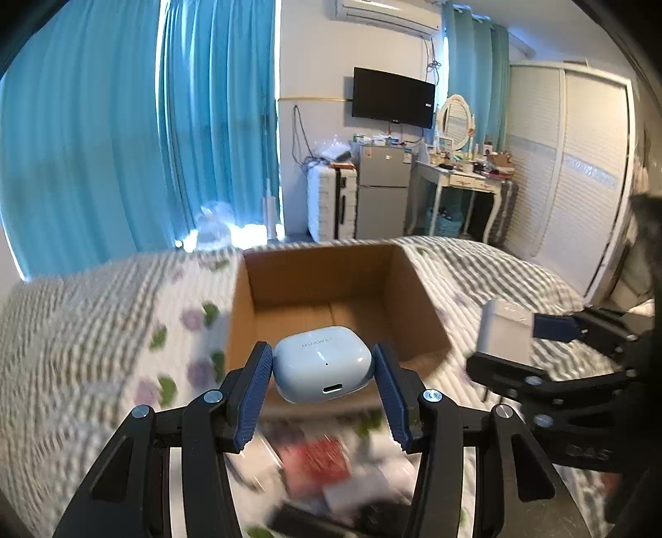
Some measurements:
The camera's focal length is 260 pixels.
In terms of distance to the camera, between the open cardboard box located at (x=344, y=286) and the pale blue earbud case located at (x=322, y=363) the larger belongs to the open cardboard box.
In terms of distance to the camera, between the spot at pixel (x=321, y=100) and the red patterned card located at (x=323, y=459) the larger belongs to the spot at pixel (x=321, y=100).
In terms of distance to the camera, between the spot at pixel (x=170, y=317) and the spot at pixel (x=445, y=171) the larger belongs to the spot at pixel (x=445, y=171).
